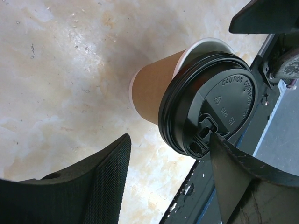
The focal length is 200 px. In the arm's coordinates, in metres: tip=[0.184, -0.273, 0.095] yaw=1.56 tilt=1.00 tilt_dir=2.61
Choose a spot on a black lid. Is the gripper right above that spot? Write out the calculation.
Black lid: at (211, 105)
Where the gripper would land: (170, 138)
Gap right in the picture ≈ 0.021 m
Gap up in the picture ≈ 0.024 m
Picture right, in the arm's axes = (cos(yaw), sin(yaw)) = (cos(1.56), sin(1.56)) = (0.011, 1.000)
Picture up, in the arm's axes = (-sin(yaw), cos(yaw)) = (-1.000, 0.011)
Move = gap right · picture right + gap up · picture up = 0.021 · (0.011, 1.000) + 0.024 · (-1.000, 0.011) = (-0.024, 0.021) m
Goal = tip + move = (0.184, -0.273) + (-0.024, 0.021) = (0.160, -0.252) m
Length of the move = √((-0.024)² + 0.021²) = 0.032 m
Lined up (within 0.02 m)? 0.032 ≥ 0.02, so no
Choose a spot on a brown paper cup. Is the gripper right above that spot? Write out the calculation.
Brown paper cup: at (151, 90)
Where the gripper would land: (170, 138)
Gap right in the picture ≈ 0.001 m
Gap up in the picture ≈ 0.036 m
Picture right, in the arm's axes = (cos(yaw), sin(yaw)) = (cos(1.56), sin(1.56)) = (0.011, 1.000)
Picture up, in the arm's axes = (-sin(yaw), cos(yaw)) = (-1.000, 0.011)
Move = gap right · picture right + gap up · picture up = 0.001 · (0.011, 1.000) + 0.036 · (-1.000, 0.011) = (-0.036, 0.001) m
Goal = tip + move = (0.184, -0.273) + (-0.036, 0.001) = (0.148, -0.272) m
Length of the move = √((-0.036)² + 0.001²) = 0.036 m
Lined up (within 0.02 m)? 0.036 ≥ 0.02, so no
